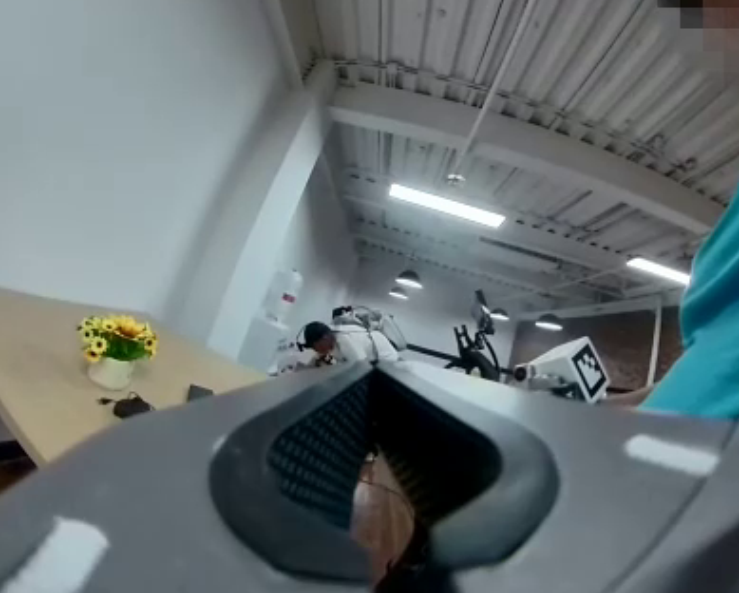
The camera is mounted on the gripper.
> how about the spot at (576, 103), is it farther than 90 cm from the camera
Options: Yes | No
Yes
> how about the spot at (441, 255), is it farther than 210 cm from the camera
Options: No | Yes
Yes
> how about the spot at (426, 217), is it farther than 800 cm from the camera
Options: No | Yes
No
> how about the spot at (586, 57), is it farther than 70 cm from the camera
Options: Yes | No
Yes
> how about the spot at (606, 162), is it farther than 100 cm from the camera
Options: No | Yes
Yes
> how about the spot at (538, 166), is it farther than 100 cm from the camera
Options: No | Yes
Yes
